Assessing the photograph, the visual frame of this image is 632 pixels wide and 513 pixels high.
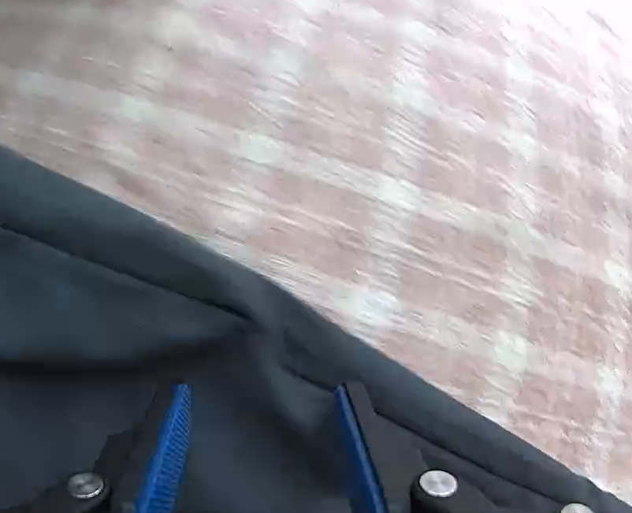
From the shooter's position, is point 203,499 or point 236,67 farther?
point 236,67

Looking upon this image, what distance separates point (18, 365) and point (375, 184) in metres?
0.137

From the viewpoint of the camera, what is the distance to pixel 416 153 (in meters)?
0.183

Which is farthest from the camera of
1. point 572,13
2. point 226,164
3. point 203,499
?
point 572,13

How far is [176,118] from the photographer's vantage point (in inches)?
6.94

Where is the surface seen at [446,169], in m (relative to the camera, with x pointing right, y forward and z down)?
(0.051, 0.182, -0.033)

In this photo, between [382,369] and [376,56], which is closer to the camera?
[382,369]

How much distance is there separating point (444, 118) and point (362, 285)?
8.2 cm

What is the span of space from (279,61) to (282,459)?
6.02 inches

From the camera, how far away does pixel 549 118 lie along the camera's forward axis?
0.659ft

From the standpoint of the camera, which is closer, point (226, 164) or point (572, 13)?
point (226, 164)

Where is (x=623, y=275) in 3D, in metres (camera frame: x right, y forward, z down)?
(0.132, 0.177, 0.007)

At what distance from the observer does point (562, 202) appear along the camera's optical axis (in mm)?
185

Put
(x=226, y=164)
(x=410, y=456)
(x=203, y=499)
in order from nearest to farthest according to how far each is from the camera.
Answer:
1. (x=410, y=456)
2. (x=203, y=499)
3. (x=226, y=164)

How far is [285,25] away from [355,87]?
1.78 inches

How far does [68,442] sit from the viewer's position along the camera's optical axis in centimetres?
12.6

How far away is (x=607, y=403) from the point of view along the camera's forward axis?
0.157 meters

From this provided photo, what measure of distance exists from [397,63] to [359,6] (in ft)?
0.127

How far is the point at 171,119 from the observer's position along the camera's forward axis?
0.578 ft

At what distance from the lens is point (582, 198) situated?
0.187 meters

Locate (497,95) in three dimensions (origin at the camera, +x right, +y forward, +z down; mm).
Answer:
(83, 200, -72)

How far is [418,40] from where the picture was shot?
0.677ft

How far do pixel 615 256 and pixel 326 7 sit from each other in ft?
0.558
